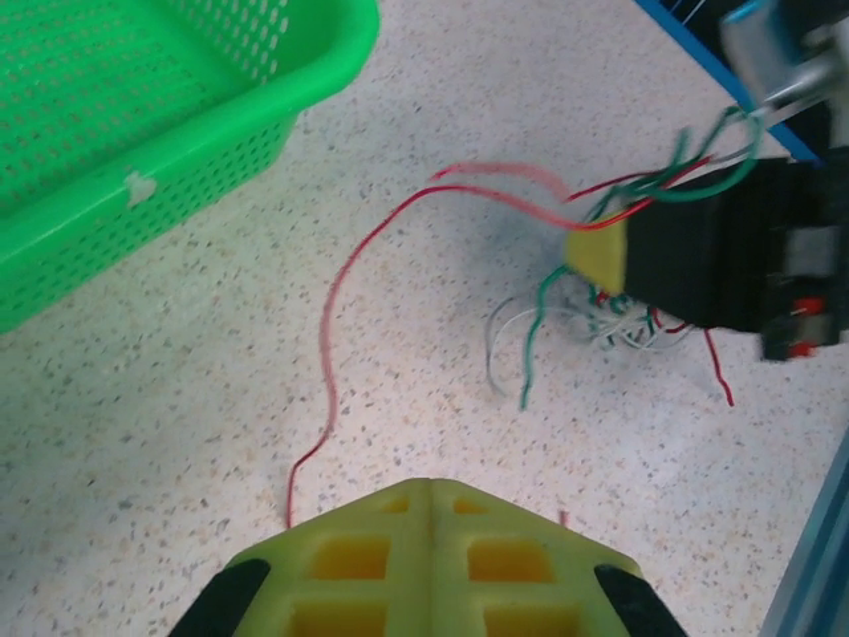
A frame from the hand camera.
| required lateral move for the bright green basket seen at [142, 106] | Left |
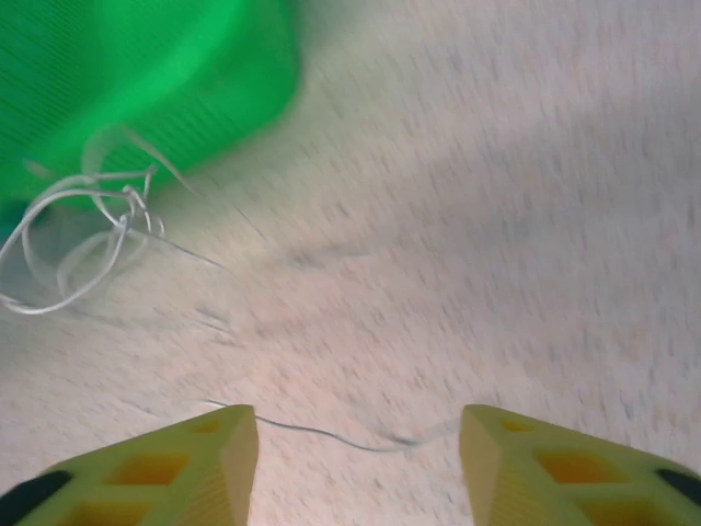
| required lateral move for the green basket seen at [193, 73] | Left |
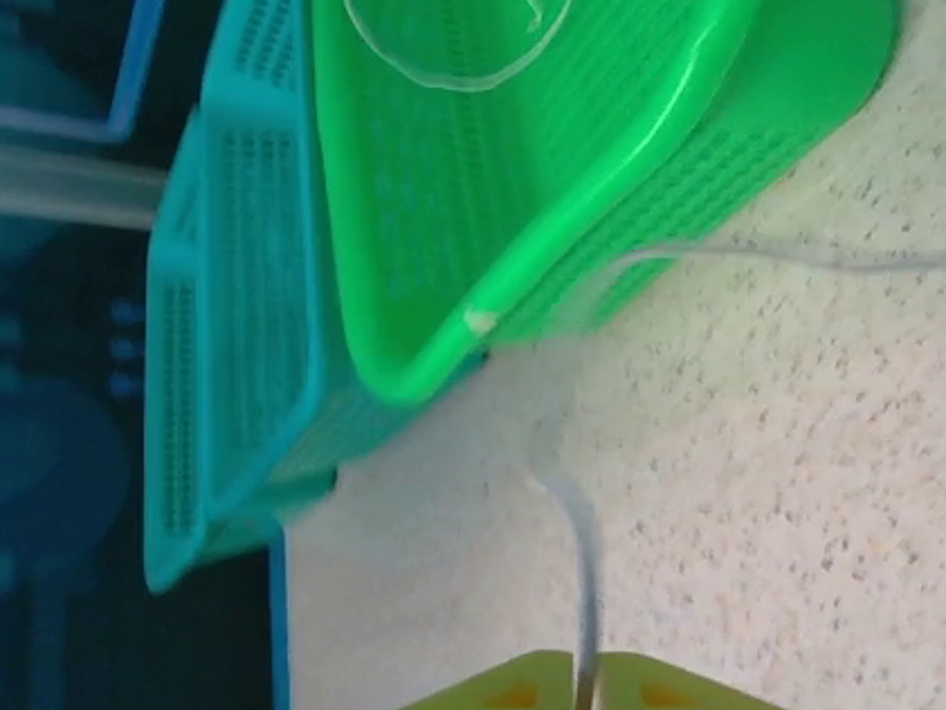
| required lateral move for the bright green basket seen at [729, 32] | Right |
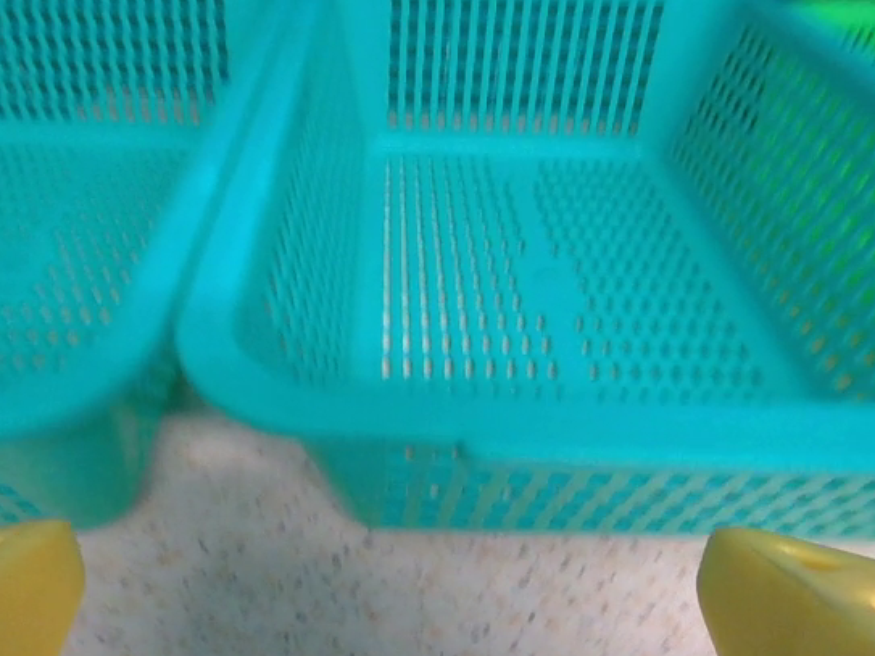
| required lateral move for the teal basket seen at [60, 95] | Left |
